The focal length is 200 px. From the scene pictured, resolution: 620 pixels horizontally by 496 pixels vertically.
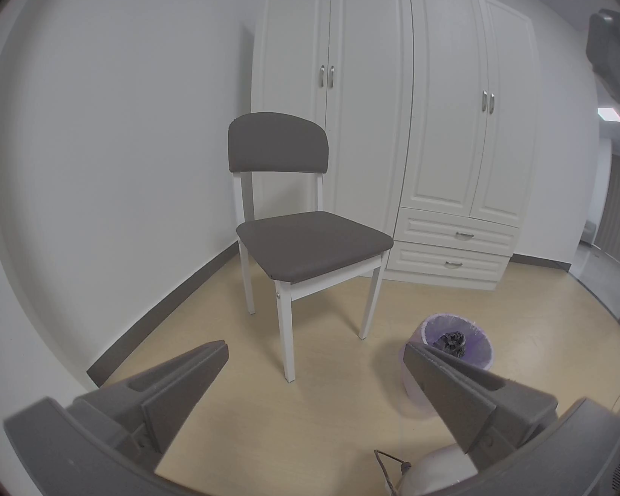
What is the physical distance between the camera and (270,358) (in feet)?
2.103

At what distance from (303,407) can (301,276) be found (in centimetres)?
43.4

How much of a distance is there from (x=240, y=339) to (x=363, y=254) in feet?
1.908

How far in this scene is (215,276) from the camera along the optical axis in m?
1.081

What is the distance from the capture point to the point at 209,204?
100.4 centimetres

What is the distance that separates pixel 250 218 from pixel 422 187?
1.108 metres

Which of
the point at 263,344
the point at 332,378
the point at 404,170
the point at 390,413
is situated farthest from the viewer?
the point at 404,170

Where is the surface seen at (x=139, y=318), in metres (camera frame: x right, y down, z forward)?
(-0.697, 0.286, 0.615)

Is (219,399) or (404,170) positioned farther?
(404,170)

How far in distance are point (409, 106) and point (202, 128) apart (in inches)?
39.93

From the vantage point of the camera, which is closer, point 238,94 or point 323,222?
point 323,222

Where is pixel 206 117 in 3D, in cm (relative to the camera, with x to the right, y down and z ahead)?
(-54.4, -68.1, 83.5)

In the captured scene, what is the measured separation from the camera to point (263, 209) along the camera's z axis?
108.6cm

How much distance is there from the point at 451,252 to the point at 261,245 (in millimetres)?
1021

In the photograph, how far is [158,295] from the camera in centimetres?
72.3

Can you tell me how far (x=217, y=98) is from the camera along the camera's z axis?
868mm

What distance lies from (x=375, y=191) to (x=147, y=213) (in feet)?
3.360

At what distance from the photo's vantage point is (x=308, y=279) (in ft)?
1.306

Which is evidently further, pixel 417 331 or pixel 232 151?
pixel 232 151

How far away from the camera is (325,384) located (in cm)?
55.5

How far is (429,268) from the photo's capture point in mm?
1013

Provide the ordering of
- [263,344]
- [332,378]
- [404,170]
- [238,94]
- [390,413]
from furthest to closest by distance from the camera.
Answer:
1. [238,94]
2. [404,170]
3. [263,344]
4. [332,378]
5. [390,413]

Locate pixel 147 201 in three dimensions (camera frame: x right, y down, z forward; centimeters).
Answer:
(-64.8, -18.6, 63.4)
